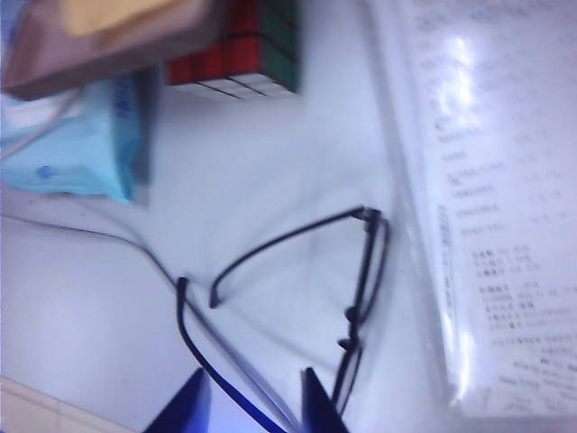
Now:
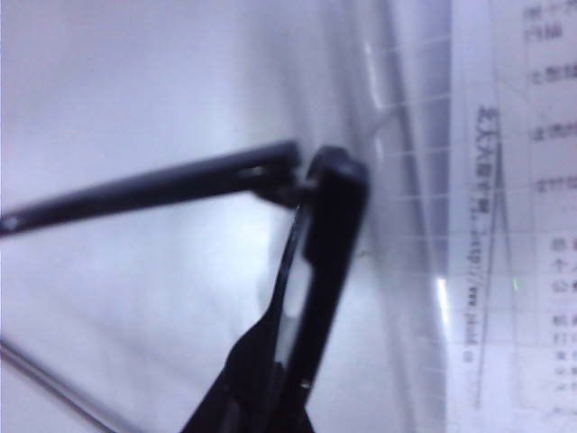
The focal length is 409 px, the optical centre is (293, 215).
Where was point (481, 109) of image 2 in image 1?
[438, 205]
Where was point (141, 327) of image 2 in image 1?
[289, 313]
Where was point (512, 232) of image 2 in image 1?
[457, 252]
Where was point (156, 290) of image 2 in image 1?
[301, 290]
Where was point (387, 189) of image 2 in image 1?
[408, 238]
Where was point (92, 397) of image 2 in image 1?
[250, 364]
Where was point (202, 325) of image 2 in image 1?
[321, 310]
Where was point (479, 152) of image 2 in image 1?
[440, 220]
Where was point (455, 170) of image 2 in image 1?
[433, 228]
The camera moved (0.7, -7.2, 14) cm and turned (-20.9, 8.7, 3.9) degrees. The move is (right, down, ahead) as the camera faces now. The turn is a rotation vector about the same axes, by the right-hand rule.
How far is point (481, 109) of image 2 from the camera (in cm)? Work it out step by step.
Match in image 1: (438, 205)
Lens distortion: small
Without the rotation = (438, 205) rotated by (20.9, -8.7, -3.9) degrees = (373, 42)
Disparity in x = 373 − 481 = -108 px
Pixels from centre = 373 − 293 = 80 px
Depth = (focal length × move right − pixels from centre × move ahead) ÷ disparity = (409 × 0.7 − 80 × 14) ÷ (-108) = (286.3 − 1120) ÷ (-108) = -833.7 ÷ (-108) = 7.7 cm
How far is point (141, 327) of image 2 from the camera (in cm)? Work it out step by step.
Match in image 1: (289, 313)
Lens distortion: small
Without the rotation = (289, 313) rotated by (20.9, -8.7, -3.9) degrees = (228, 164)
Disparity in y = 164 − 327 = -163 px
Pixels from centre = 164 − 215 = -51 px
Depth = (focal length × move down − pixels from centre × move ahead) ÷ disparity = (409 × (-7.2) − (-51) × 14) ÷ (-163) = (-2944.8 − (-714)) ÷ (-163) = -2230.8 ÷ (-163) = 13.7 cm
